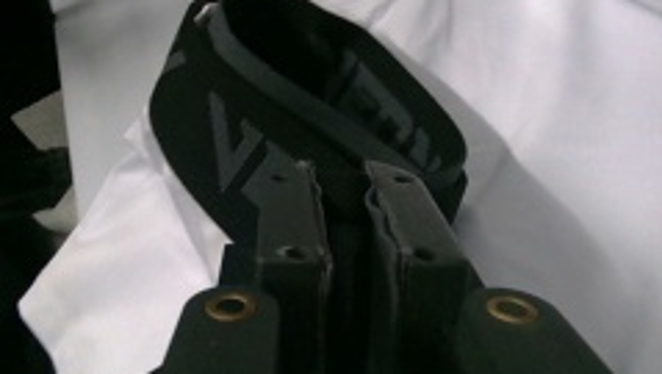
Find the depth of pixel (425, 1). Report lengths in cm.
19.9 centimetres

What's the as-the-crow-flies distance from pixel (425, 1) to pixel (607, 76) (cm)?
6.1 centimetres

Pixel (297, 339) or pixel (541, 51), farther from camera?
Pixel (541, 51)

